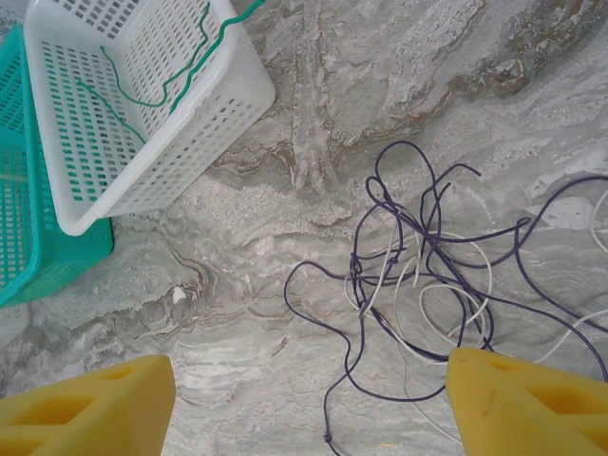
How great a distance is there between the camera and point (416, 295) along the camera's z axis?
0.265 meters

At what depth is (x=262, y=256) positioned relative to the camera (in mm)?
349

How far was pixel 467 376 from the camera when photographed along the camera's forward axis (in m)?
0.083

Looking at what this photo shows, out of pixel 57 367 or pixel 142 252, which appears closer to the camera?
pixel 142 252

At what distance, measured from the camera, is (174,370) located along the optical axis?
1.320 ft

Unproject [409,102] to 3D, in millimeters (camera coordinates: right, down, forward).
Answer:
(80, -97, 282)

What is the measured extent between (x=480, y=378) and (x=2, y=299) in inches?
20.48

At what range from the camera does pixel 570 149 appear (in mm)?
222

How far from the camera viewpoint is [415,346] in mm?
262

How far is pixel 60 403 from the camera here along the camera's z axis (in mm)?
71

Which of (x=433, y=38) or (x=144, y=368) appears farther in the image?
(x=433, y=38)

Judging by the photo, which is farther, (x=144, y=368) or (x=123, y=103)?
(x=123, y=103)

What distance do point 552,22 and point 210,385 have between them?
40.7 cm

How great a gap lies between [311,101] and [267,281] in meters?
0.169

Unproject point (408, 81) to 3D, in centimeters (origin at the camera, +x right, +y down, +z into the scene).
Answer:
(7.9, -11.4, 28.5)

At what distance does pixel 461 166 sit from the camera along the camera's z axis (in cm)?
25.7

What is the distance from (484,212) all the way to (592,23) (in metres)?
0.128
